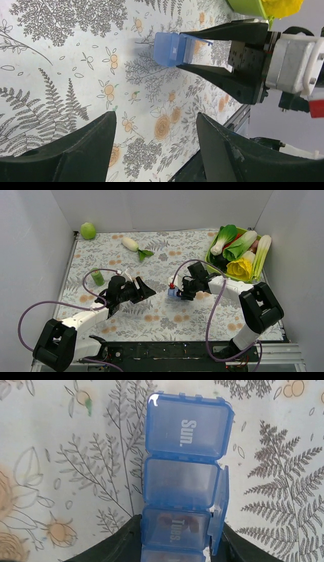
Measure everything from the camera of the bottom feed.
Prompt: Distance, please: fingertips to the strip at column 181, row 496.
Response: ~2.8 cm

